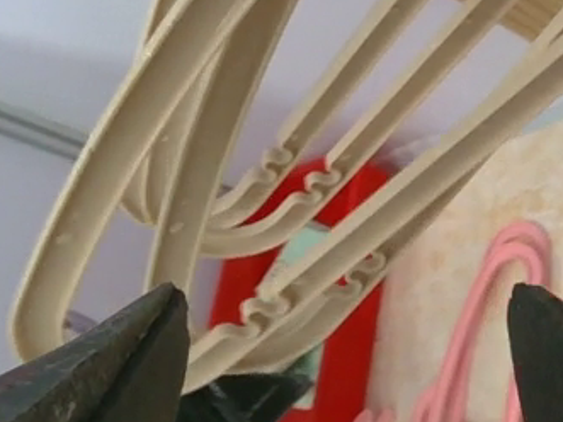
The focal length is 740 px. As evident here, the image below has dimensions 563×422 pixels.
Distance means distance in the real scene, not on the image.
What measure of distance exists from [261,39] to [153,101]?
0.045 metres

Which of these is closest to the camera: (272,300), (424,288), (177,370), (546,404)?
(546,404)

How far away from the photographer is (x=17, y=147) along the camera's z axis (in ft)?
3.189

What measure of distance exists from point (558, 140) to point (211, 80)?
552mm

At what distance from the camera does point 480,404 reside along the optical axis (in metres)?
0.686

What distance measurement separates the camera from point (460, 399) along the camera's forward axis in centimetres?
70.7

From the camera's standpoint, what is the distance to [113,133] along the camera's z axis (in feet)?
0.732

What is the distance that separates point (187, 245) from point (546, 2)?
28.3 cm

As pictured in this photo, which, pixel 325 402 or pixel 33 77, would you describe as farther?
pixel 33 77

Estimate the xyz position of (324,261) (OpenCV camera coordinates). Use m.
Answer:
(0.017, 0.020, 0.290)

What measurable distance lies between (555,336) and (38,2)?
0.740 metres

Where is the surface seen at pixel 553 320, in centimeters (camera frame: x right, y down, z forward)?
(4.3, 1.8, 11.3)

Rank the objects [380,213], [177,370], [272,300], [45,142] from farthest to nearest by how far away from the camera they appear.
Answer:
[45,142] > [272,300] > [380,213] > [177,370]

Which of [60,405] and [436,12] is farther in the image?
[436,12]

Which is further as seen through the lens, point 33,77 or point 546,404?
point 33,77

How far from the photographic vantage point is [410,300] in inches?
32.26

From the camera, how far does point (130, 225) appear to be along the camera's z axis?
1031 mm

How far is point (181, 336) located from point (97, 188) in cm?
10.3

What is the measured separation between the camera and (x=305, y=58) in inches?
30.38

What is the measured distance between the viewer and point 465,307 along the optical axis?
0.729 meters

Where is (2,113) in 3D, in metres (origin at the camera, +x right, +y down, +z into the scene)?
(-0.340, -0.121, 0.951)

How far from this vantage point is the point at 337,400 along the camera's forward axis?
82.6cm

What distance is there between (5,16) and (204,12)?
2.144 ft
